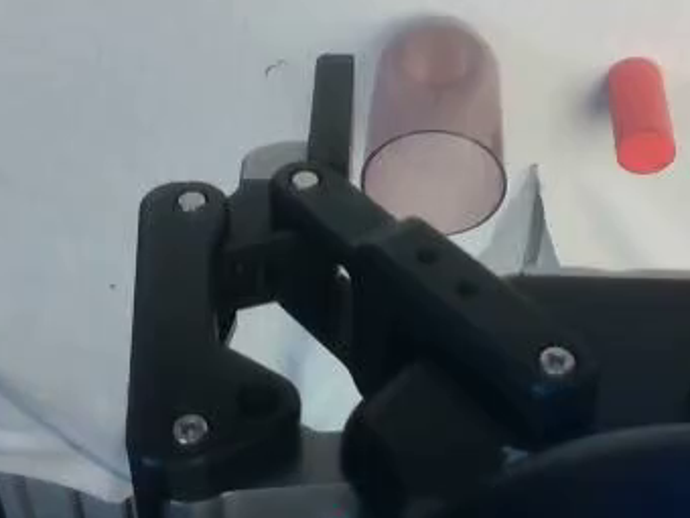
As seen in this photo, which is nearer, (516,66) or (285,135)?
(516,66)

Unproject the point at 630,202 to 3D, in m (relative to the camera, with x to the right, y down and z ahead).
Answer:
(0.162, -0.032, 0.697)

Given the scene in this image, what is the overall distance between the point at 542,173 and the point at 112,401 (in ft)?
1.190

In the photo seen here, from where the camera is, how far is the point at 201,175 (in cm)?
70.9

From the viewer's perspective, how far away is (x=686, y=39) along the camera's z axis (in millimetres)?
615

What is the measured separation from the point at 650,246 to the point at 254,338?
0.264 metres

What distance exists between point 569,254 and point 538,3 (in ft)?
0.586

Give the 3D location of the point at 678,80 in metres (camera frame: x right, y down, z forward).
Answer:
(0.172, -0.092, 0.633)

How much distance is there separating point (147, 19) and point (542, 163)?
0.227 m

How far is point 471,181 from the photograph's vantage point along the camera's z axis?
0.560m

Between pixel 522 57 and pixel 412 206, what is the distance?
0.367ft

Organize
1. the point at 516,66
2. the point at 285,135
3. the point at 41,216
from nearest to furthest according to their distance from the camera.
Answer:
1. the point at 516,66
2. the point at 285,135
3. the point at 41,216

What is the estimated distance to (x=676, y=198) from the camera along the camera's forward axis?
0.692 m

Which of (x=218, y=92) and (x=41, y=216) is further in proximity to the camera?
(x=41, y=216)

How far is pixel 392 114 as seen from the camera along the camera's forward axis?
0.562 metres

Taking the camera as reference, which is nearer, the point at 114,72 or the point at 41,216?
the point at 114,72

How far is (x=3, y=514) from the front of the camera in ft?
3.281

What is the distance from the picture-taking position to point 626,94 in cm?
60.6

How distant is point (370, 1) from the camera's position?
2.012ft

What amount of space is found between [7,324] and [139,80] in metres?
0.238

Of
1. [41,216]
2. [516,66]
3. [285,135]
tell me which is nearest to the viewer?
[516,66]

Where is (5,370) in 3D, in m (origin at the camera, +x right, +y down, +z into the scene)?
(-0.232, 0.077, 0.856)

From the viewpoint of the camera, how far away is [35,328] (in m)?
0.819
